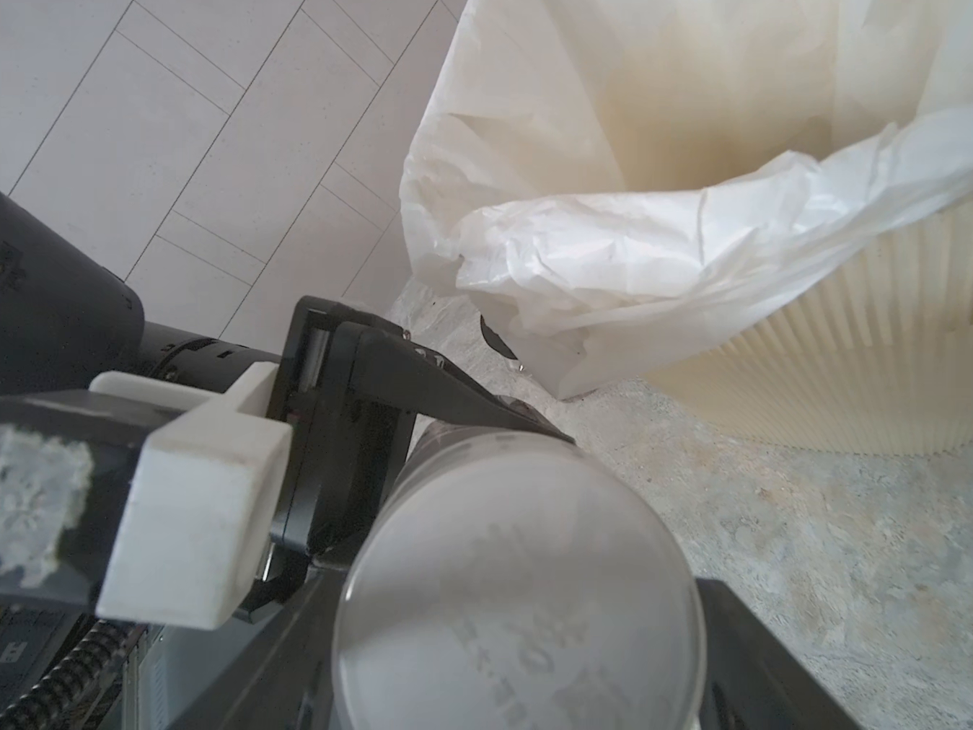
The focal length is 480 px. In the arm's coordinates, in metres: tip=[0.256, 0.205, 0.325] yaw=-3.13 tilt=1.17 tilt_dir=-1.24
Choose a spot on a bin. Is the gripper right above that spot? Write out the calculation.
Bin: pixel (889, 361)
Where the gripper would land: (514, 600)
Offset right in the image ≈ 0.083 m
Offset up in the image ≈ 0.081 m
Image right, in the arm's axes = (cos(yaw), sin(yaw)) = (cos(-3.13), sin(-3.13)) = (-1.000, -0.012)
Image up, in the arm's axes = (-sin(yaw), cos(yaw)) = (0.012, -1.000)
Move = offset right × image right + offset up × image up = 0.083 × (-1.000, -0.012) + 0.081 × (0.012, -1.000) = (-0.082, -0.082) m
New position = tip + move = (0.256, 0.205) + (-0.082, -0.082) = (0.174, 0.123) m
Distance to move = √((-0.082)² + (-0.082)²) = 0.116 m
Lined up (within 0.02 m)? 0.116 ≥ 0.02, so no
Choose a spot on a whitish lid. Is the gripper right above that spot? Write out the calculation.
Whitish lid: pixel (515, 583)
Where the gripper would land: (514, 600)
Offset right in the image ≈ 0.010 m
Offset up in the image ≈ 0.000 m
Image right, in the arm's axes = (cos(yaw), sin(yaw)) = (cos(-3.13), sin(-3.13)) = (-1.000, -0.012)
Image up, in the arm's axes = (-sin(yaw), cos(yaw)) = (0.012, -1.000)
Move = offset right × image right + offset up × image up = 0.010 × (-1.000, -0.012) + 0.000 × (0.012, -1.000) = (-0.010, 0.000) m
New position = tip + move = (0.256, 0.205) + (-0.010, 0.000) = (0.246, 0.205) m
Distance to move = √((-0.010)² + 0.000²) = 0.010 m
Lined up (within 0.02 m)? 0.010 < 0.02, so yes
